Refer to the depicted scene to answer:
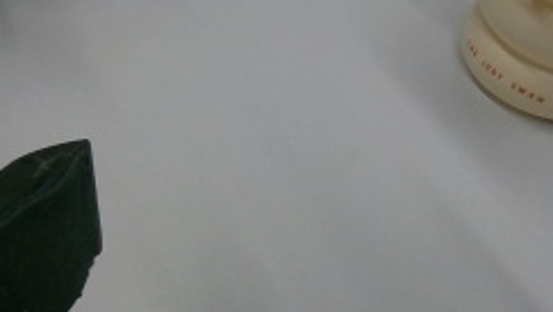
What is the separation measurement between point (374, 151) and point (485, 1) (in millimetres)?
97

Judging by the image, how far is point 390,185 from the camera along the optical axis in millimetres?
236

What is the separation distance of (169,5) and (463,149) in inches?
7.99

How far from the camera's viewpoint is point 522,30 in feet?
0.750

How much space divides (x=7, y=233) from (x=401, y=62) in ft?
0.846

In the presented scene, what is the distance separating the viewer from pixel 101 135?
254 mm

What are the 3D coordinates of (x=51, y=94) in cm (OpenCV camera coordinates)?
(-12.2, -3.4, 27.2)

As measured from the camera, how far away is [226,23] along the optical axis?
1.017 ft

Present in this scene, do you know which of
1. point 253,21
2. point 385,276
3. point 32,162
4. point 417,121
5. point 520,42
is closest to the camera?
point 32,162

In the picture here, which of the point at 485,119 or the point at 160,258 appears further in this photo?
the point at 485,119

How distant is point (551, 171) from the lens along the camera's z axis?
240mm

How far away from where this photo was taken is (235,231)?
222mm

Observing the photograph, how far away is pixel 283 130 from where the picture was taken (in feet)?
0.842

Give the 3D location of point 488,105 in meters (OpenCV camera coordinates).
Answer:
(0.117, -0.028, 0.267)

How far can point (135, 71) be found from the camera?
0.927 ft

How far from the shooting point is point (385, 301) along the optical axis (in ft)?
0.663

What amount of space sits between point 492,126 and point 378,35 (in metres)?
0.091

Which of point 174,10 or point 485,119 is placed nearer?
point 485,119

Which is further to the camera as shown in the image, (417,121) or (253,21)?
(253,21)

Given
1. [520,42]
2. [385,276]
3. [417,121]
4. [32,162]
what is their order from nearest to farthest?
[32,162], [385,276], [520,42], [417,121]

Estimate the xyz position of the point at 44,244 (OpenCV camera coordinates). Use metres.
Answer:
(-0.032, 0.012, 0.071)

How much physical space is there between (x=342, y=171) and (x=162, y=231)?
0.288 ft

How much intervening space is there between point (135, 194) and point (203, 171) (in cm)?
3.3
